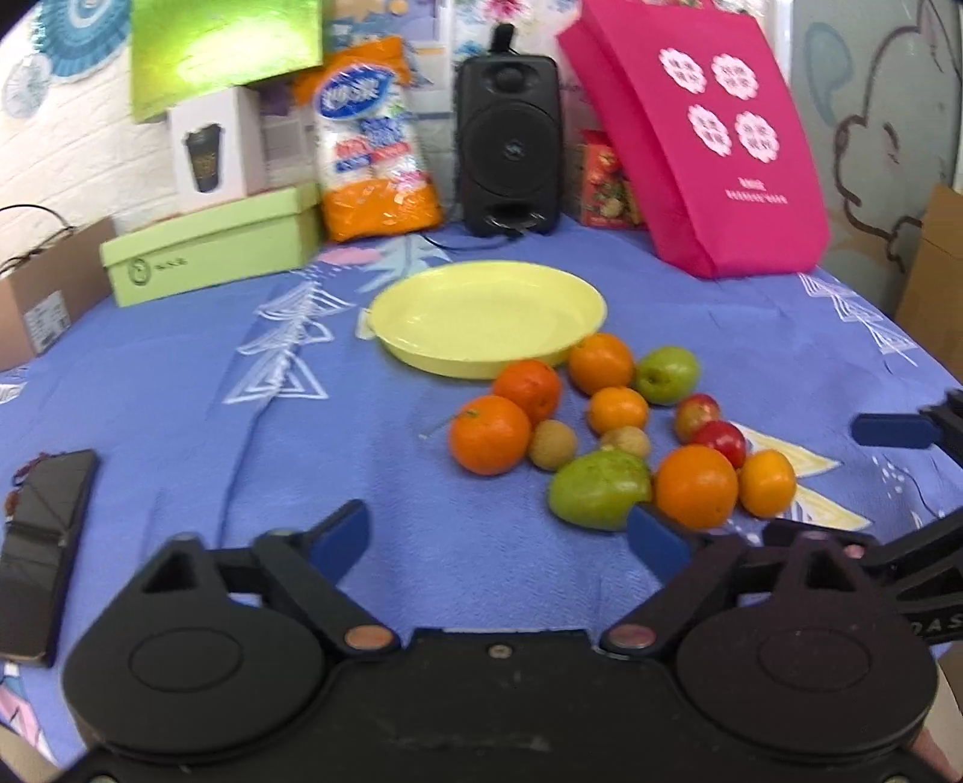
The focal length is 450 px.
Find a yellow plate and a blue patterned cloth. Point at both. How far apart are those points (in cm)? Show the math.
Yellow plate: at (466, 319), depth: about 35.6 cm
Blue patterned cloth: at (235, 411), depth: about 25.8 cm
Difference across the image: about 16.4 cm
Depth difference = 35.6 - 25.8 = 9.8 cm
Total distance = sqrt(difference across the image^2 + depth difference^2) = sqrt(16.4^2 + 9.8^2) = 19.1 cm
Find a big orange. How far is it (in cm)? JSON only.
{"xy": [697, 485], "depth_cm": 17.4}
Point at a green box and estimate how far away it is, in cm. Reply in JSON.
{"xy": [269, 232], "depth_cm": 42.0}
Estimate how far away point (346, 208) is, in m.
0.482
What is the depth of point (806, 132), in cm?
57.2
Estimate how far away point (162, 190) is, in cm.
47.5
